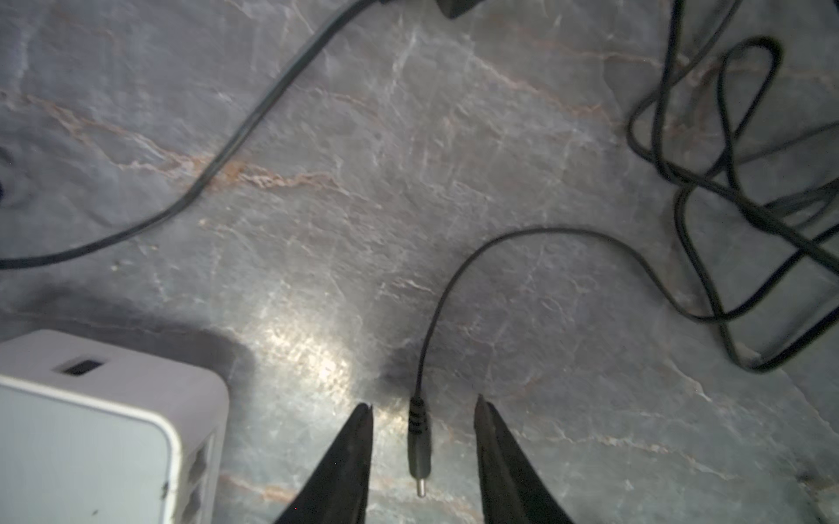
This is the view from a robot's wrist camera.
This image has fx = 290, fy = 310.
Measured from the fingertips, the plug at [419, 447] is 0.019 m away.
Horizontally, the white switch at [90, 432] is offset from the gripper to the left.
